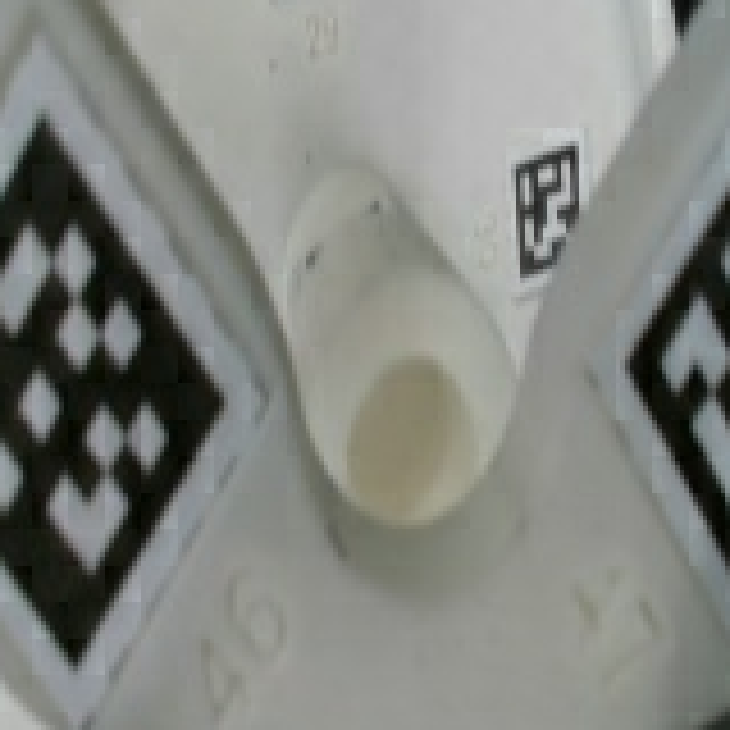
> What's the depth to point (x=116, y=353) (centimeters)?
Roughly 6.2 centimeters.
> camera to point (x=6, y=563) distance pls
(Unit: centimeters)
6.4 centimeters or so.
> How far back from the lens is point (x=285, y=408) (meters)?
Depth: 0.065 meters.
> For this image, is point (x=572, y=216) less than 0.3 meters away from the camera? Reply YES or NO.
YES
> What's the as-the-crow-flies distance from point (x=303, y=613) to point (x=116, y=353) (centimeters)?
That's roughly 2.2 centimeters.
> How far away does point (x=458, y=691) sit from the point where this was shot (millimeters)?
It's about 72 millimeters away.
